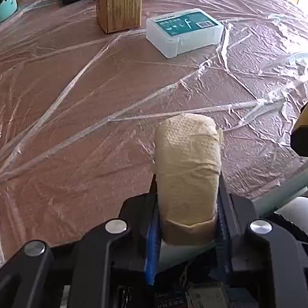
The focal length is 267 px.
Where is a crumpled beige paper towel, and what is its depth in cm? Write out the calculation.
Pixel: (187, 174)
Opposite edges: (155, 179), (219, 180)
Size in the image = sqrt((219 - 155)**2 + (180 - 179)**2) = 64 px
Real size ~ 2.2 cm
Distance = focal length * real size / size in the image = 267 * 2.2 / 64 = 9.2 cm
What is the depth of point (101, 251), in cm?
6.6
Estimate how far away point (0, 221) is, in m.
0.144
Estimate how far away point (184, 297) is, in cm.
29.1
